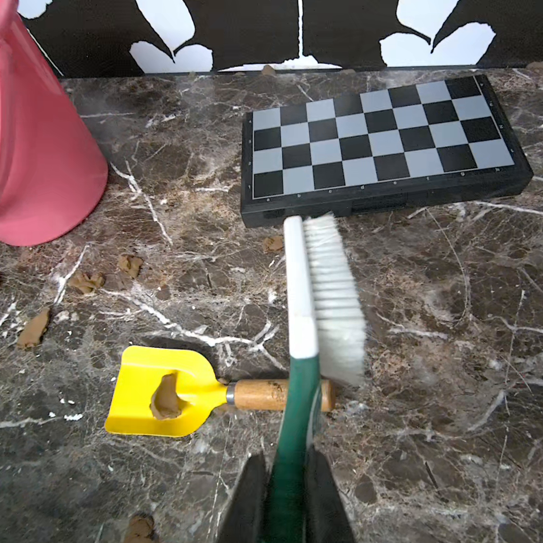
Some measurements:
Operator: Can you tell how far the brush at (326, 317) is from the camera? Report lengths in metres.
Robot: Depth: 0.119 metres.
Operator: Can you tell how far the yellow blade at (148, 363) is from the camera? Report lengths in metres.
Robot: Depth: 0.294 metres.
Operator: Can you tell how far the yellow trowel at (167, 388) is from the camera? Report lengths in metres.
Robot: Depth: 0.284 metres.
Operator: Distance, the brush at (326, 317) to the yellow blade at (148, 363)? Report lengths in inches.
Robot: It comes to 9.0 inches.
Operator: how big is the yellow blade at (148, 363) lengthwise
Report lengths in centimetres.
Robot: About 10.0 centimetres.
